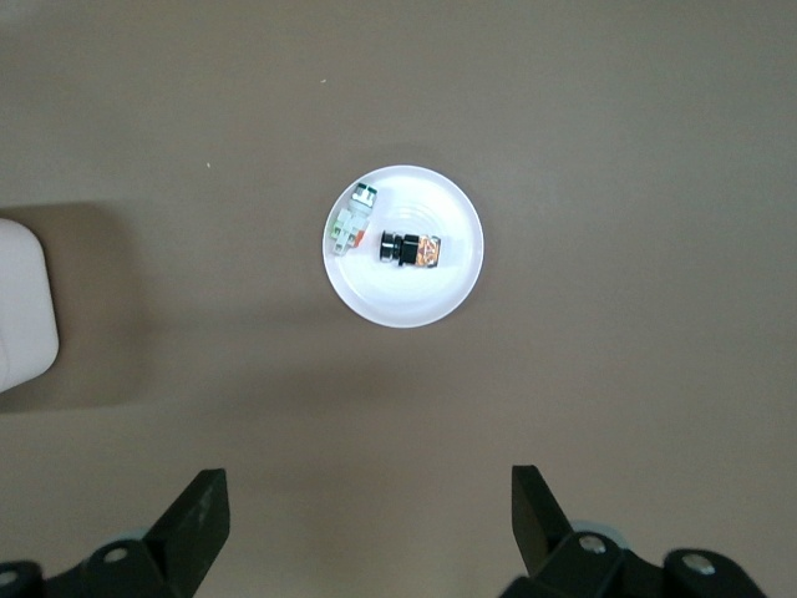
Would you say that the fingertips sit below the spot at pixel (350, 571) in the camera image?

no

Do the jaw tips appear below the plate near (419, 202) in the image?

yes

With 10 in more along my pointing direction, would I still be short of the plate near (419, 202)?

yes

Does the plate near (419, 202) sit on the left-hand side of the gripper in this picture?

no

